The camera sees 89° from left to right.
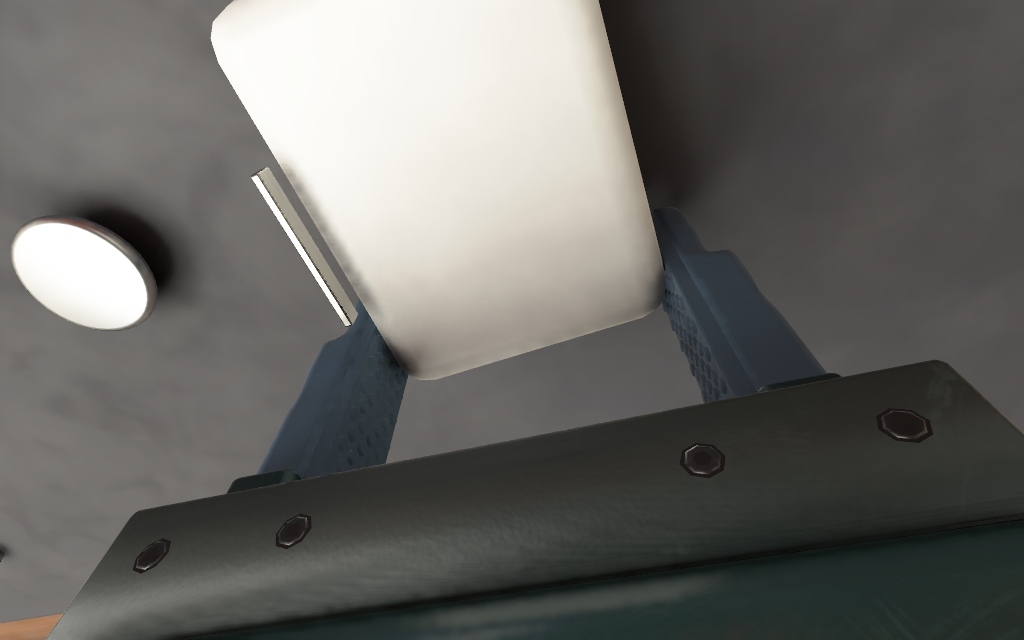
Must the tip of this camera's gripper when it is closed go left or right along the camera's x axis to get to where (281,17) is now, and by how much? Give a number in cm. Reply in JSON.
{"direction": "left", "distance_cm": 4.3}

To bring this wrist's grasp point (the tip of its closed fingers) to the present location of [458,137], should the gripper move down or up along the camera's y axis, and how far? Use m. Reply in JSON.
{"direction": "up", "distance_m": 0.021}

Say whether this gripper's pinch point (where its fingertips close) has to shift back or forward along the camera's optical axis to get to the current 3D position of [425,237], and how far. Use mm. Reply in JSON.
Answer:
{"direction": "back", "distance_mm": 43}

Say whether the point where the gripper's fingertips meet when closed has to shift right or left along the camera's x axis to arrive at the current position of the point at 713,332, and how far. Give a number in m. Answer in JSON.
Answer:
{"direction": "right", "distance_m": 0.033}

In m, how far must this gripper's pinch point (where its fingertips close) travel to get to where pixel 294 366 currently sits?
0.099

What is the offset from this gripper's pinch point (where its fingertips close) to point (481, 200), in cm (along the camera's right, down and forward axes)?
(-0.9, -1.1, -4.7)

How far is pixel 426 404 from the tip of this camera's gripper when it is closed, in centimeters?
8.0

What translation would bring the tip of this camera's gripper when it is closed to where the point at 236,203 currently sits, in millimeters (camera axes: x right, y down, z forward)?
(-87, -22, 6)

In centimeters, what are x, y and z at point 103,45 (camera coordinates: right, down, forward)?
(-10.5, -7.1, 13.4)

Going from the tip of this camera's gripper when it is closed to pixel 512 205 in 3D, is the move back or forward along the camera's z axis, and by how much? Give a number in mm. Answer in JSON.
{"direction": "back", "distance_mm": 47}

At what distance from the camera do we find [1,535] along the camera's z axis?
25.5 cm

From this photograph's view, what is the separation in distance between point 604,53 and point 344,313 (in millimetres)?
74

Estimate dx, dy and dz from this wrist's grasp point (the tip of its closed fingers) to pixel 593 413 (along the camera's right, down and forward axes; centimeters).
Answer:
(2.9, 5.1, 5.5)

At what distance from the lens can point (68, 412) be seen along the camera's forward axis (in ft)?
0.681

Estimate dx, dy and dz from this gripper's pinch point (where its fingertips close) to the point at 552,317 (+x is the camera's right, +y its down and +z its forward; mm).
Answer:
(6, 13, -33)

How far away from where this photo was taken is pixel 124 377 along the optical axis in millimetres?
197

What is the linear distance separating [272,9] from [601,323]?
88mm

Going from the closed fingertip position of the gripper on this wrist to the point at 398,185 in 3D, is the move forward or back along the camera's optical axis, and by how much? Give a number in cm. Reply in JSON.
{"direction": "back", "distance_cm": 4.9}

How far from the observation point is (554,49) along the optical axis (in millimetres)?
91

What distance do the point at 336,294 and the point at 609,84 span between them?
7.0 centimetres
